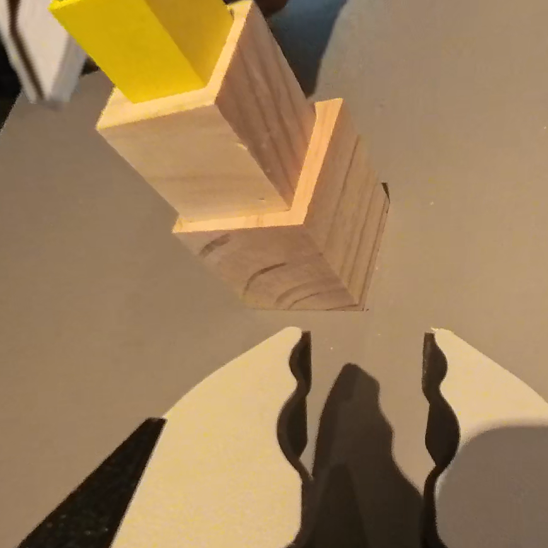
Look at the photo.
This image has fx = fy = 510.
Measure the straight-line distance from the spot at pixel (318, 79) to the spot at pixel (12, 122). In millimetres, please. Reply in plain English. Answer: The direct distance between the spot at pixel (318, 79) and the spot at pixel (12, 122) works out to 262 millimetres.
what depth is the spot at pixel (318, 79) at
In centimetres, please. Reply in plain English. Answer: Along the camera's viewing axis, the spot at pixel (318, 79) is 28.4 centimetres out.
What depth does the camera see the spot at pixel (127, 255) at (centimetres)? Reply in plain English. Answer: From where the picture was taken, the spot at pixel (127, 255) is about 28.1 centimetres away.
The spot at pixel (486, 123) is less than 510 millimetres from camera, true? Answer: yes
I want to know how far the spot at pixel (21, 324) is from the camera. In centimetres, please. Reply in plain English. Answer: From the viewpoint of this photo, the spot at pixel (21, 324) is 29.3 centimetres away.
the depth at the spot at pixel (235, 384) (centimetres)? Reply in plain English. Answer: The spot at pixel (235, 384) has a depth from the camera of 10.1 centimetres.
